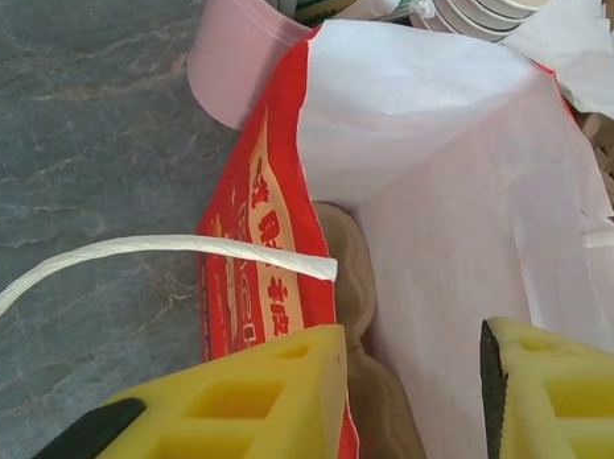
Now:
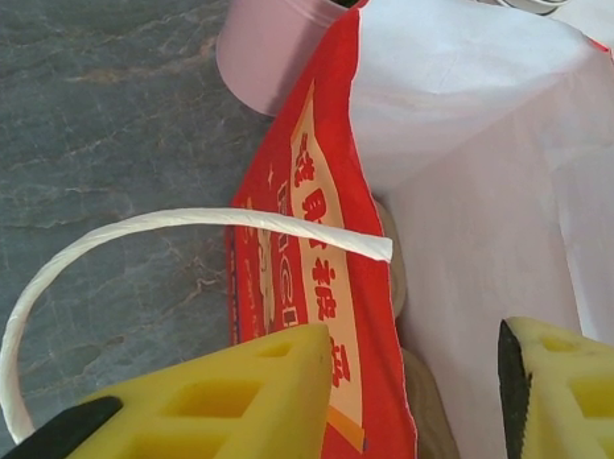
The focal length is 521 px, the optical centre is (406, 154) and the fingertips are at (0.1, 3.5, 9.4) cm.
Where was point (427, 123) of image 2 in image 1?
[387, 140]
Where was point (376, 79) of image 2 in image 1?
[332, 103]
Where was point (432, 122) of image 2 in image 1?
[392, 139]
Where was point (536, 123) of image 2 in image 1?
[491, 140]
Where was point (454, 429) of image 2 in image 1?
[422, 436]
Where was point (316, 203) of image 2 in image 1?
[270, 224]
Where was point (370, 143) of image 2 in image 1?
[334, 160]
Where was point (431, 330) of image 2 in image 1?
[399, 340]
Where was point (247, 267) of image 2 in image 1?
[216, 282]
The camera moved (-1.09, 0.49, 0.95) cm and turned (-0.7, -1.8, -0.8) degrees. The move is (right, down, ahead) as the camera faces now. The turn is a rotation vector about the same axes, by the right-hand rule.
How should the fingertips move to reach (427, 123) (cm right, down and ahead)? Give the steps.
Same point in image 1: (387, 140)
Lens distortion: small
Corrected for the turn = (387, 140) rotated by (0.7, 1.8, 0.8) degrees = (404, 133)
Disparity in x = 404 - 427 = -23 px
Pixels from centre = 404 - 406 = -2 px
Depth = (focal length * move right - pixels from centre * move ahead) / disparity = (521 * (-1.09) - (-2) * 0.95) / (-23) = (-567.89 - (-1.9)) / (-23) = -565.99 / (-23) = 24.6 cm
Right of the camera = (x - centre x) * depth / focal length = (427 - 406) * 24.6 / 521 = 1.0 cm
Down from the camera = (y - centre y) * depth / focal length = (123 - 154) * 24.6 / 521 = -1.5 cm
From the fingertips = (right, down, depth) - fingertips = (1.0, -1.5, 24.6) - (0.1, 3.5, 9.4) = (0.9, -5.0, 15.2) cm
If I closed now, would that point be between the fingertips? no
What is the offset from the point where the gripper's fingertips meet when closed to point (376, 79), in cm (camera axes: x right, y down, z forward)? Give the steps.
Same point in image 1: (332, 103)
Lens distortion: small
Corrected for the turn = (332, 103) rotated by (0.7, 1.8, 0.8) degrees = (349, 96)
Disparity in x = 349 - 376 = -27 px
Pixels from centre = 349 - 406 = -57 px
Depth = (focal length * move right - pixels from centre * move ahead) / disparity = (521 * (-1.09) - (-57) * 0.95) / (-27) = (-567.89 - (-54.15)) / (-27) = -513.74 / (-27) = 19.0 cm
Right of the camera = (x - centre x) * depth / focal length = (376 - 406) * 19.0 / 521 = -1.1 cm
Down from the camera = (y - centre y) * depth / focal length = (79 - 154) * 19.0 / 521 = -2.7 cm
From the fingertips = (right, down, depth) - fingertips = (-1.1, -2.7, 19.0) - (0.1, 3.5, 9.4) = (-1.2, -6.2, 9.6) cm
If I closed now, would that point be between the fingertips? no
